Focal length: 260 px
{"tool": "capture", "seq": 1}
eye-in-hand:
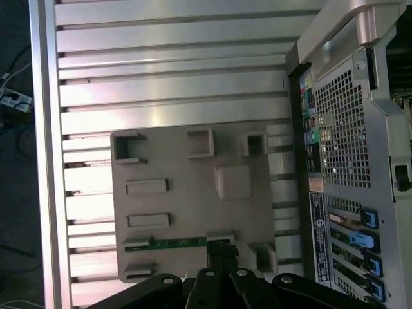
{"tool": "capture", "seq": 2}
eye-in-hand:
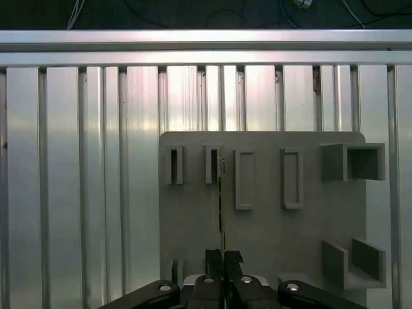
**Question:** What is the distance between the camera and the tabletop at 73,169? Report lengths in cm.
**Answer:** 25.9cm.

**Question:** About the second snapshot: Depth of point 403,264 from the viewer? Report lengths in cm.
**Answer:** 26.8cm.

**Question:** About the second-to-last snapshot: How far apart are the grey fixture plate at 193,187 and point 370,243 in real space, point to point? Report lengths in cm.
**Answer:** 20.8cm.

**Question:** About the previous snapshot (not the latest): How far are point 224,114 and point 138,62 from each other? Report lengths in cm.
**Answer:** 14.3cm.

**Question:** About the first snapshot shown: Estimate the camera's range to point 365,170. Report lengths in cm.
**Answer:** 22.4cm.

